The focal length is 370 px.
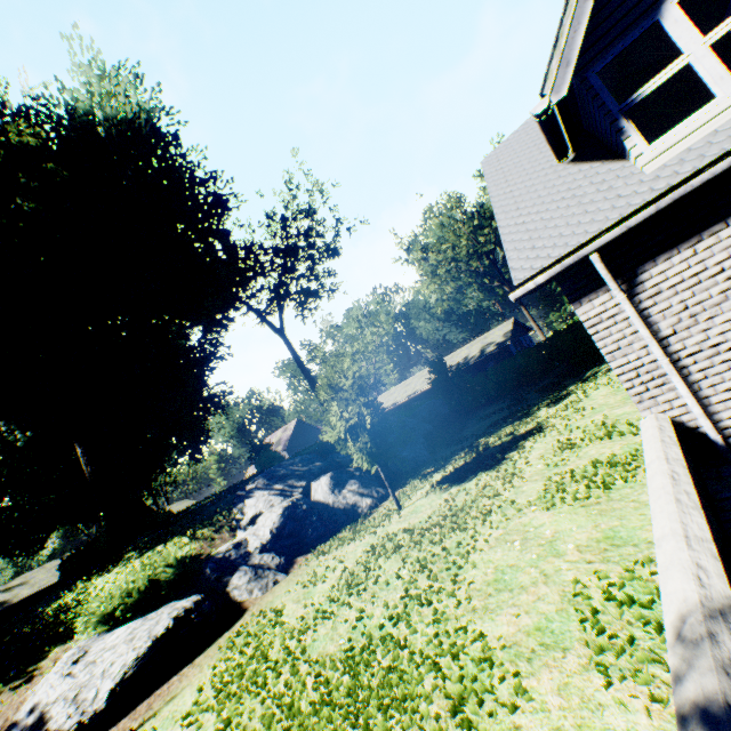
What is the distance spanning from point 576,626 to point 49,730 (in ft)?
30.8

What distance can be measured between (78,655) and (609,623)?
35.2ft

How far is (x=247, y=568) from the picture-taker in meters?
10.5

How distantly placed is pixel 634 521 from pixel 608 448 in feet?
9.60

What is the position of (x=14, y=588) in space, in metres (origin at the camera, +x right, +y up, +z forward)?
(-34.08, -21.67, 35.47)

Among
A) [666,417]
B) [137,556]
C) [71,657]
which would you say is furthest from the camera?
[137,556]

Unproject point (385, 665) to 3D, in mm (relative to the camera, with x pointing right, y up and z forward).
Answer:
(248, -3723, 4539)

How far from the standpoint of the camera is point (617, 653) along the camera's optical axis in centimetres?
302

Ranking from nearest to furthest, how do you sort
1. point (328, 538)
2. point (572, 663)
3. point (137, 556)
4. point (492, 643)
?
point (572, 663)
point (492, 643)
point (328, 538)
point (137, 556)

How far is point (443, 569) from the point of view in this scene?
6156mm

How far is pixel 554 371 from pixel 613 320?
20.9 metres

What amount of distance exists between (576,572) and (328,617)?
438cm

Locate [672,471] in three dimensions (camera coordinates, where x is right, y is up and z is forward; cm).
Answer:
(301, -104, 358)

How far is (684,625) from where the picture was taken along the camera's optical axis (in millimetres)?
1998

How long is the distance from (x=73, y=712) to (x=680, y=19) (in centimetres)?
1470

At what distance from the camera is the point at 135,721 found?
6.56 metres

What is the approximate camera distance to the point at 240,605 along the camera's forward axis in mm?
9719

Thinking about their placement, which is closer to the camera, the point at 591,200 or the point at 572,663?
the point at 572,663

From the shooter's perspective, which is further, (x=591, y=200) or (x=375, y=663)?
(x=591, y=200)

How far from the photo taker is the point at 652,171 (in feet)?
16.4

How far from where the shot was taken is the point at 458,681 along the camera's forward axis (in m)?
3.66

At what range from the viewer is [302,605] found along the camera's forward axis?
7793 mm

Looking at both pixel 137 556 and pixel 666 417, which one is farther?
pixel 137 556
